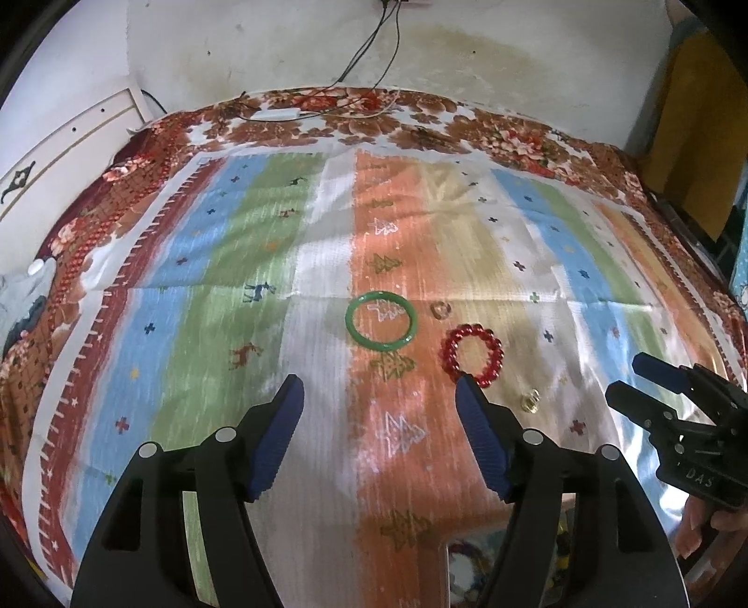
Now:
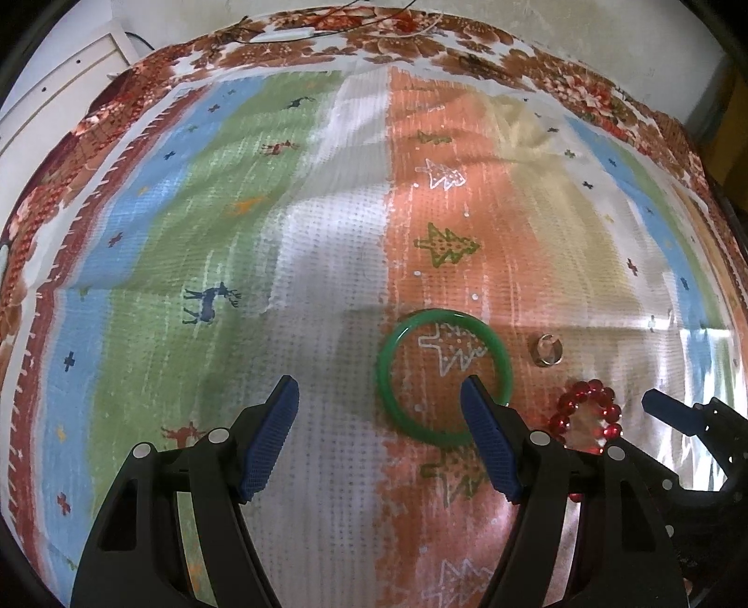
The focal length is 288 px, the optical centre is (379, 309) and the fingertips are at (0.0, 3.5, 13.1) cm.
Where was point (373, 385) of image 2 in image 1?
[344, 326]
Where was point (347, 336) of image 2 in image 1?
[331, 306]
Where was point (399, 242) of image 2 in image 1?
[357, 263]
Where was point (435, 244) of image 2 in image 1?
[377, 263]
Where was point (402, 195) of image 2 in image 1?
[359, 239]
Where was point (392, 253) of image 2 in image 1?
[354, 268]
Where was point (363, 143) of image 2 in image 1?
[338, 209]
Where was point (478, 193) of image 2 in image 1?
[406, 235]
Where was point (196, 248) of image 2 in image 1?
[248, 265]
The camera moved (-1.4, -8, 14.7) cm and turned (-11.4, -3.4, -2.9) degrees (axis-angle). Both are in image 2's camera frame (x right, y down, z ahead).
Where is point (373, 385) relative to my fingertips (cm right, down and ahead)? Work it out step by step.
Same point in image 1: (344, 326)
Lens distortion: small
With the camera's turn undone = (344, 326) rotated by (11.4, 3.4, 2.9) degrees = (362, 267)
Parallax in y = 267 - 385 = -118 px
Pixels from centre = 267 - 309 = -42 px
Depth = (focal length * move down - pixels from centre * move ahead) / parallax = (288 * (-8) - (-42) * 14.7) / (-118) = (-2304 - (-617.4)) / (-118) = -1686.6 / (-118) = 14.3 cm
Right of the camera ~ -0.3 cm
Down from the camera ~ 3.9 cm
Offset = (right, down, depth) - fingertips = (-0.3, 3.9, 14.3) - (0.0, 3.5, 13.1) = (-0.3, 0.4, 1.2) cm
Between the fingers? maybe
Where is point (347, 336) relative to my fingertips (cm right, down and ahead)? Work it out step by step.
Same point in image 1: (331, 306)
Lens distortion: small
With the camera's turn undone = (331, 306) rotated by (11.4, 3.4, 2.9) degrees = (349, 246)
Parallax in y = 246 - 336 = -90 px
Pixels from centre = 246 - 309 = -63 px
Depth = (focal length * move down - pixels from centre * move ahead) / parallax = (288 * (-8) - (-63) * 14.7) / (-90) = (-2304 - (-926.1)) / (-90) = -1377.9 / (-90) = 15.3 cm
Right of the camera = (x - centre x) * depth / focal length = (347 - 379) * 15.3 / 288 = -1.7 cm
Down from the camera = (y - centre y) * depth / focal length = (336 - 309) * 15.3 / 288 = 1.4 cm
Offset = (right, down, depth) - fingertips = (-1.7, 1.4, 15.3) - (0.0, 3.5, 13.1) = (-1.7, -2.1, 2.2) cm
Between the fingers? no
